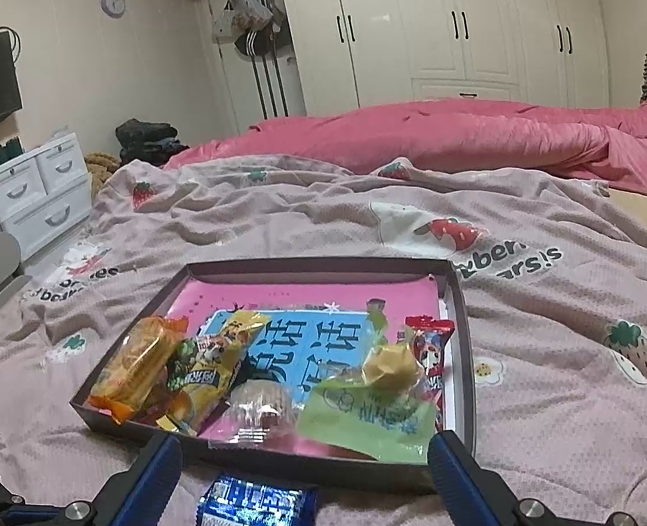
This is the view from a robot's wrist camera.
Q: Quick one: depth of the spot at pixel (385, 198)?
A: About 53.0 cm.
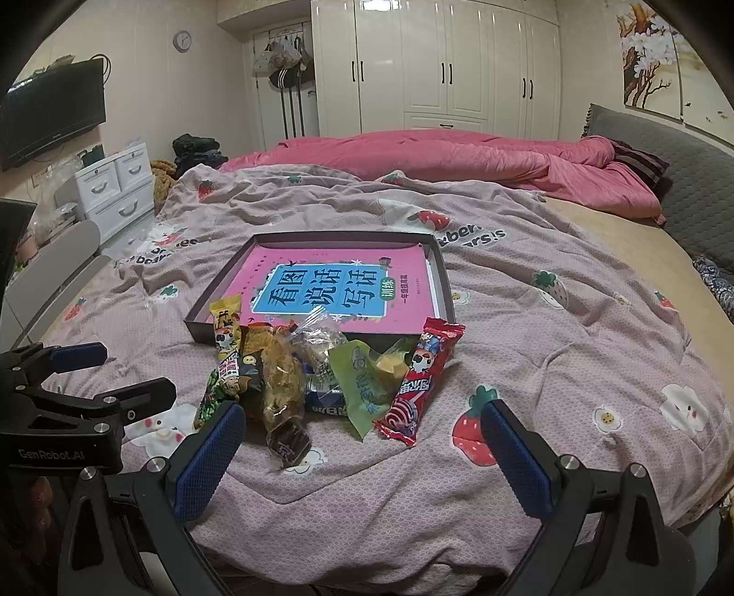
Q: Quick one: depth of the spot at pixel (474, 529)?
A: About 14.1 cm.
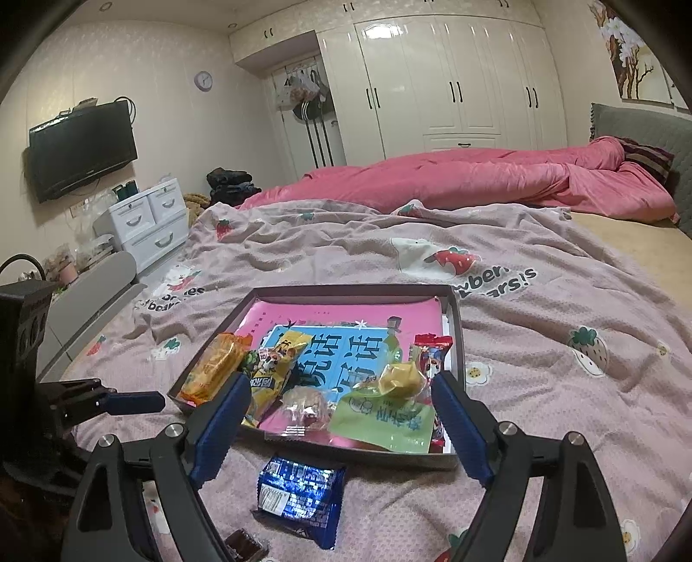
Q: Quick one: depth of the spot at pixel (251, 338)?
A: About 28.3 cm.
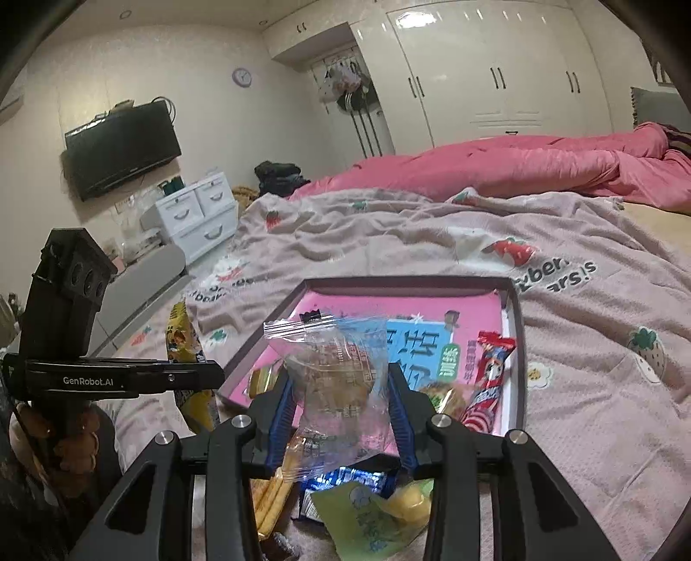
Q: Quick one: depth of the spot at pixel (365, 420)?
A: About 9.6 cm.
